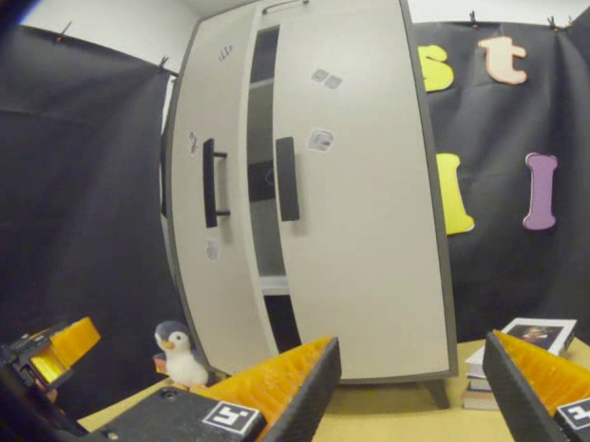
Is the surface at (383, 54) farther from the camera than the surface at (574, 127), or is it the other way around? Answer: surface at (574, 127)
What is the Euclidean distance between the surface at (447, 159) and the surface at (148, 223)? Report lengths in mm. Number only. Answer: 1088
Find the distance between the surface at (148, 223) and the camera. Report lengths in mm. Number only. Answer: 1061
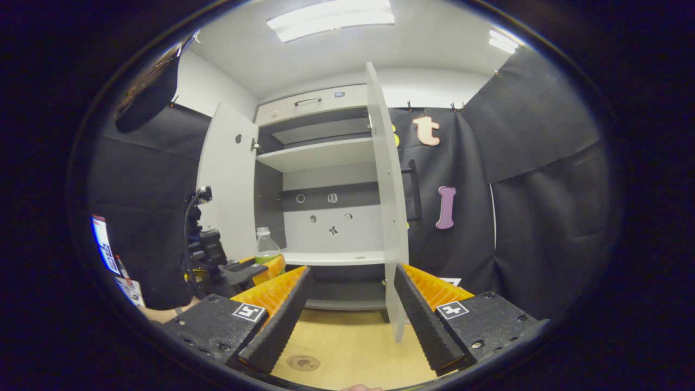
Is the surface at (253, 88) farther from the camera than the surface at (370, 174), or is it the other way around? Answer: surface at (253, 88)
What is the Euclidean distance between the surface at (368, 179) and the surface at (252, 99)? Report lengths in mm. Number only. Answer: 2173
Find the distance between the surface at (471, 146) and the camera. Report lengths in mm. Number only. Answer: 934
